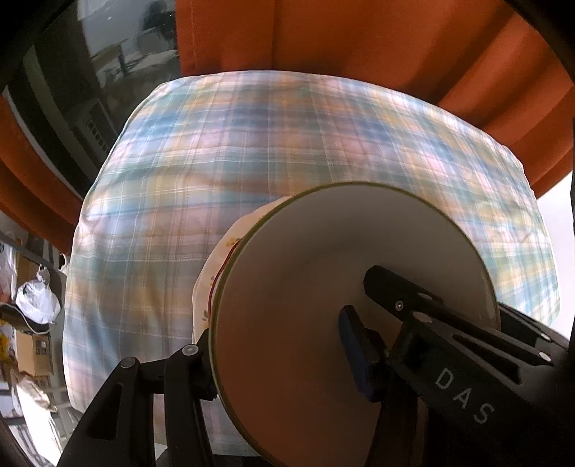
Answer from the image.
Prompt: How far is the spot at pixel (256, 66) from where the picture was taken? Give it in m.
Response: 0.326

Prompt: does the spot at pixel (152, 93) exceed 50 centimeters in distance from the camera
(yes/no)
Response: no

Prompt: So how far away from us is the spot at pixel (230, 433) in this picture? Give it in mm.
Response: 142

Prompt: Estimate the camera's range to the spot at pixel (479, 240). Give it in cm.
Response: 25.6

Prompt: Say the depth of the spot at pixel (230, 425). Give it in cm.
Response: 14.5

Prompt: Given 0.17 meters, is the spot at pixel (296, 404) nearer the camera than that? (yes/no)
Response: yes

